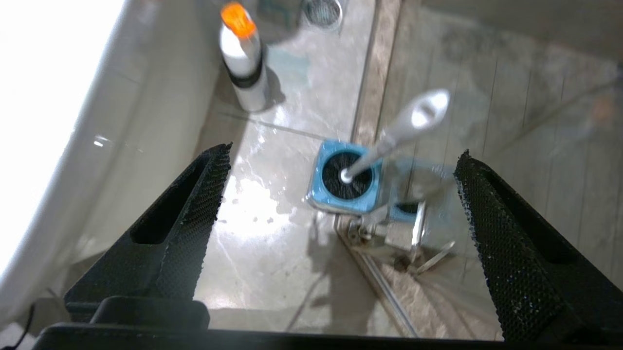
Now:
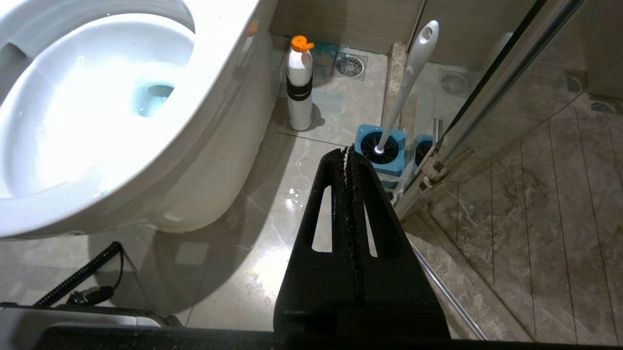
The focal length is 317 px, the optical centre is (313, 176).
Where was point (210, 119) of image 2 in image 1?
[73, 216]
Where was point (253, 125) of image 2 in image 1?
[186, 114]
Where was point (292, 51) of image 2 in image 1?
[225, 30]
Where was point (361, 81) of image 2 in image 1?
[337, 37]
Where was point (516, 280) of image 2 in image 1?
[484, 301]
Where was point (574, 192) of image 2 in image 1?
[568, 197]
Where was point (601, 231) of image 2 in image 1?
[584, 244]
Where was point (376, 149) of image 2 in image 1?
[343, 177]
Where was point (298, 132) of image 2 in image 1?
[250, 114]
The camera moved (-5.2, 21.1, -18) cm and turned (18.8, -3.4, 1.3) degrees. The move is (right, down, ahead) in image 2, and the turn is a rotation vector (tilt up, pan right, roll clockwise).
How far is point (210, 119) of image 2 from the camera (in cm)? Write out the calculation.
Same point in image 1: (73, 216)
Lens distortion: small
Corrected for the turn = (73, 216) rotated by (-18.8, 3.4, -1.3) degrees = (81, 332)
Parallax in y = 332 - 119 = 213 px
Pixels from centre = 332 - 176 = 156 px
Depth = (focal length * move down - pixels from centre * move ahead) / parallax = (317 * 21.1 - 156 * (-18)) / 213 = (6688.7 - (-2808)) / 213 = 9496.7 / 213 = 44.6 cm
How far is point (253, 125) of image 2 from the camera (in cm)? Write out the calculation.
Same point in image 1: (186, 114)
Lens distortion: small
Corrected for the turn = (186, 114) rotated by (-18.8, 3.4, -1.3) degrees = (208, 222)
Parallax in y = 222 - 125 = 97 px
Pixels from centre = 222 - 176 = 46 px
Depth = (focal length * move down - pixels from centre * move ahead) / parallax = (317 * 21.1 - 46 * (-18)) / 97 = (6688.7 - (-828)) / 97 = 7516.7 / 97 = 77.5 cm
